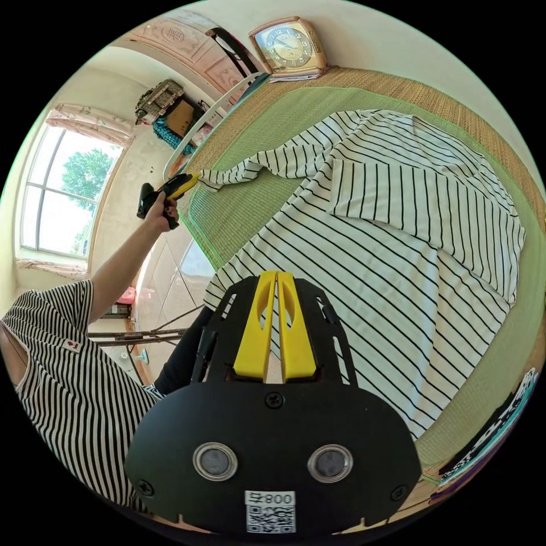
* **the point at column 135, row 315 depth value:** 225.0 cm
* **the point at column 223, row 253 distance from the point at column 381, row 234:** 34.0 cm
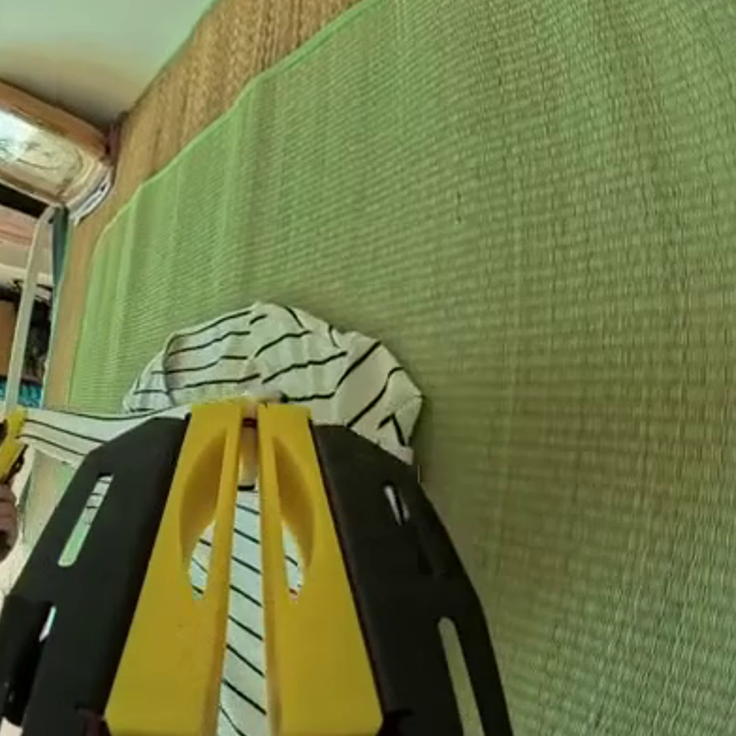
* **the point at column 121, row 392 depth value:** 67.0 cm
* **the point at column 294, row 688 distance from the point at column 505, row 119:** 30.4 cm
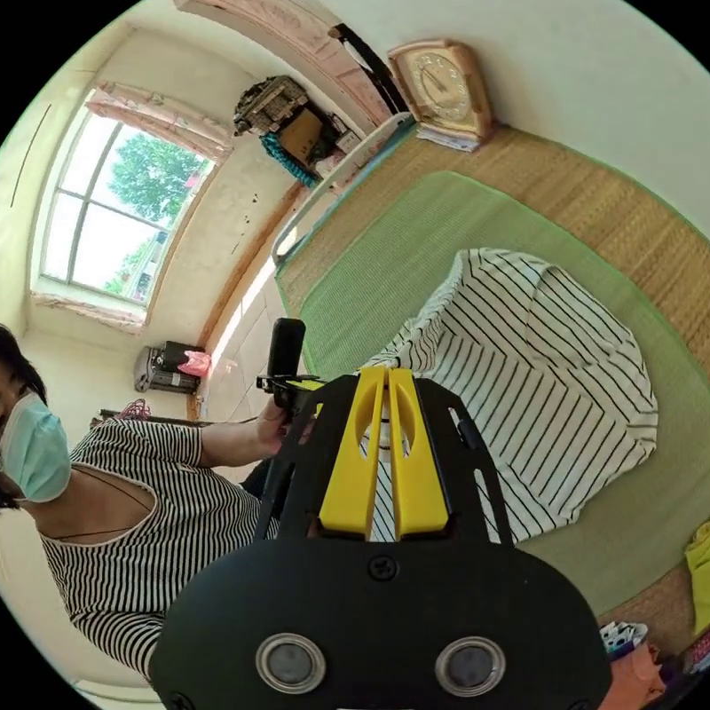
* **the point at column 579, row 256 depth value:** 33.0 cm
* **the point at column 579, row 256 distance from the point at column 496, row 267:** 17.6 cm
